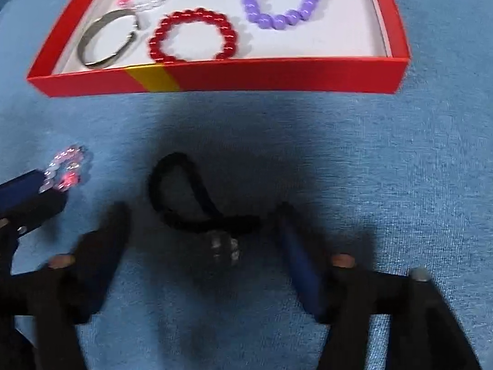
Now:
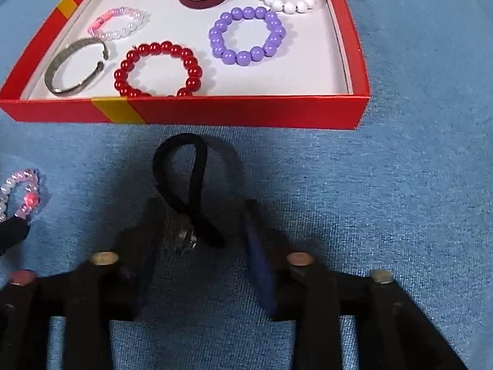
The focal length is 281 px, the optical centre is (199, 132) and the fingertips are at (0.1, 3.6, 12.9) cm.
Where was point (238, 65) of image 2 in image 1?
[274, 29]
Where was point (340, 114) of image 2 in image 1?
[379, 76]
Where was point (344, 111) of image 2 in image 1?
[383, 73]
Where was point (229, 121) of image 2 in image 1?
[267, 84]
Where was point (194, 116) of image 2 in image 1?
[232, 81]
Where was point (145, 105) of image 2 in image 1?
[181, 71]
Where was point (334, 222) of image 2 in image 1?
[376, 189]
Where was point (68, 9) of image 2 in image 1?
out of view
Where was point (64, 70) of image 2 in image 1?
[96, 43]
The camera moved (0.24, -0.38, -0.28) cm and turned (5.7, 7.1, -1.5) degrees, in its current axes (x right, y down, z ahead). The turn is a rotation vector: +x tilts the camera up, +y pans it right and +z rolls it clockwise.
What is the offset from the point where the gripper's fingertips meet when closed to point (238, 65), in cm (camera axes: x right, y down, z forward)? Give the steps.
In image 1: (274, 29)
Lens distortion: small
Without the rotation = (274, 29) rotated by (-5.7, -7.1, 1.5) degrees = (238, 63)
Parallax in y = 63 - 65 = -2 px, too small to triangulate
Depth ≈ 18.0 cm
Right of the camera = (x - centre x) × depth / focal length = (238 - 199) × 18.0 / 281 = 2.5 cm
Down from the camera = (y - centre y) × depth / focal length = (65 - 132) × 18.0 / 281 = -4.3 cm
Offset = (right, down, depth) - fingertips = (2.5, -4.3, 18.0) - (0.1, 3.6, 12.9) = (2.4, -7.9, 5.1) cm
Is that point where the fingertips would close? no
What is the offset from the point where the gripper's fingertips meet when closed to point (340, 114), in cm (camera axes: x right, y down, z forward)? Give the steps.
In image 1: (379, 76)
Lens distortion: too large to triangulate
Depth ≈ 13.2 cm
Right of the camera ≈ 7.3 cm
Down from the camera ≈ -0.9 cm
Offset = (right, down, depth) - fingertips = (7.3, -0.9, 13.2) - (0.1, 3.6, 12.9) = (7.2, -4.5, 0.3) cm
Is that point where the fingertips would close? no
